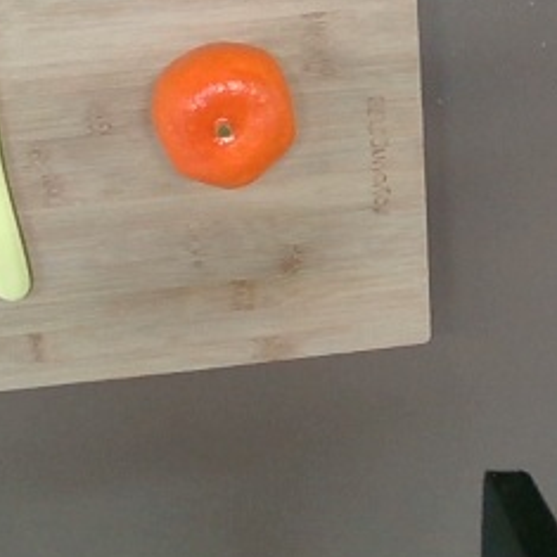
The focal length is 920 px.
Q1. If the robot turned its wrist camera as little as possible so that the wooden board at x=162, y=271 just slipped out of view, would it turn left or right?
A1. Right

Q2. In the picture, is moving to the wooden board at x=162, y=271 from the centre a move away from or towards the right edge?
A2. Away from

